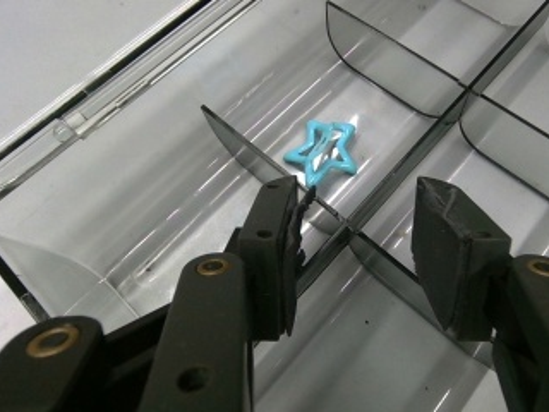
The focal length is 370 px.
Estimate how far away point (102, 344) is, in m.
0.05
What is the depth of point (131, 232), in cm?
12.7
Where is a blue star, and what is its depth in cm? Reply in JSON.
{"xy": [321, 155], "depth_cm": 13.2}
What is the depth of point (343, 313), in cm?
11.5
